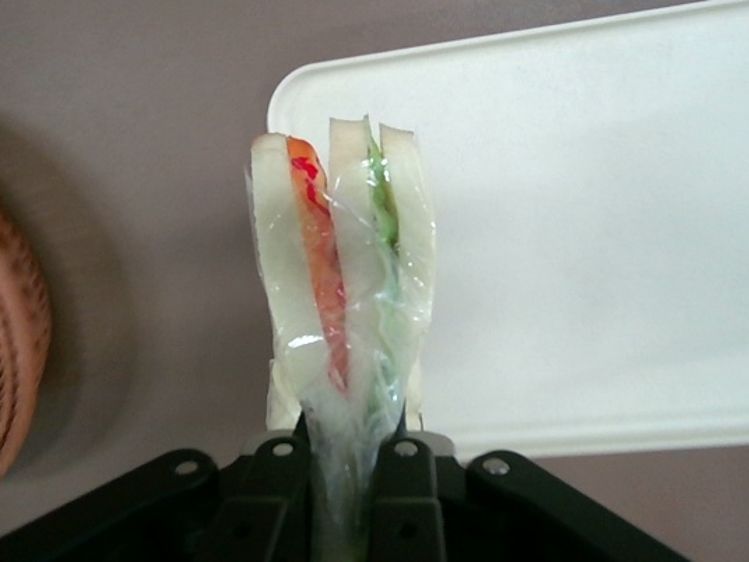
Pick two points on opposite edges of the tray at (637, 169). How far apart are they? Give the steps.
True size ≈ 26.9 cm
Opposite edges: (554, 27), (583, 453)
Apparent size = √((583 − 554)² + (453 − 27)²) = 427 px
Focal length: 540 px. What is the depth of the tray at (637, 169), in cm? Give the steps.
Distance from the camera = focal length × true size / apparent size = 540 × 26.9 / 427 = 34.0 cm
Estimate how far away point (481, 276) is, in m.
0.336
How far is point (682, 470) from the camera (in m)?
0.355
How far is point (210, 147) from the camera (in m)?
0.338
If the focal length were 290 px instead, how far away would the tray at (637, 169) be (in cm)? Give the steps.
Distance from the camera = focal length × true size / apparent size = 290 × 26.9 / 427 = 18.3 cm
